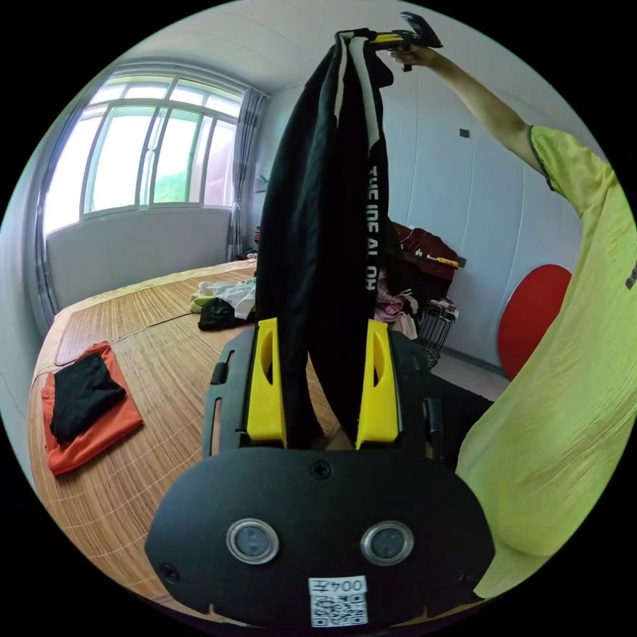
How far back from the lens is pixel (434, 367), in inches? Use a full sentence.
Measured from the camera, pixel (434, 367) is 58.4 in away.

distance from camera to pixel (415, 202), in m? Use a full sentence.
The range from the camera to pixel (415, 202) is 1.379 m.

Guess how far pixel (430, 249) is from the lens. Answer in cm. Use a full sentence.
Along the camera's viewing axis, pixel (430, 249) is 143.8 cm out.

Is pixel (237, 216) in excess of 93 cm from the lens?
Yep

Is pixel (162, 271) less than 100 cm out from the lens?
Nope

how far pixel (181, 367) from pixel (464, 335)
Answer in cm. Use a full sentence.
The Euclidean distance from pixel (181, 367) to pixel (464, 335) measures 214.2 cm.

